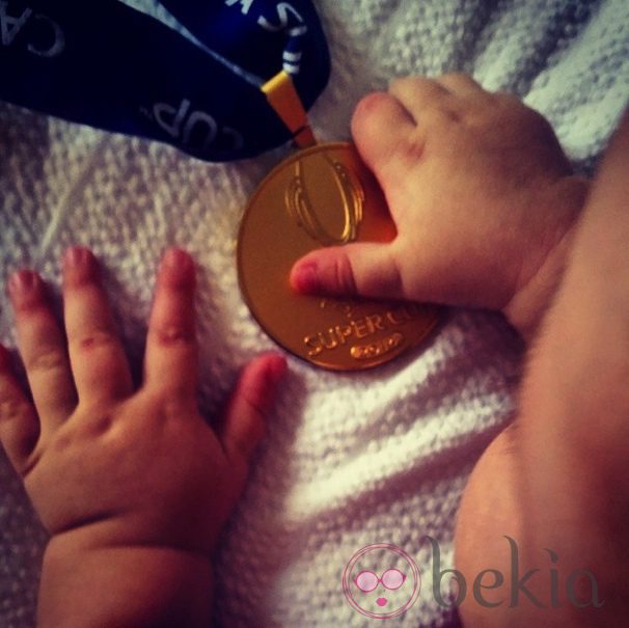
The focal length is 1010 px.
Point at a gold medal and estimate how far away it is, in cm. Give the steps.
Pixel: (304, 227)
Edge pixels: (292, 126), (354, 369)
Size in the image = sqrt((354 - 292)**2 + (369 - 126)**2) = 251 px
True size ~ 6.5 cm
Distance from the camera = focal length * true size / size in the image = 1010 * 6.5 / 251 = 26.2 cm
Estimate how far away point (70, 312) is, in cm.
25.6
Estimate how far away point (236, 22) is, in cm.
26.1
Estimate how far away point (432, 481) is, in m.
0.265
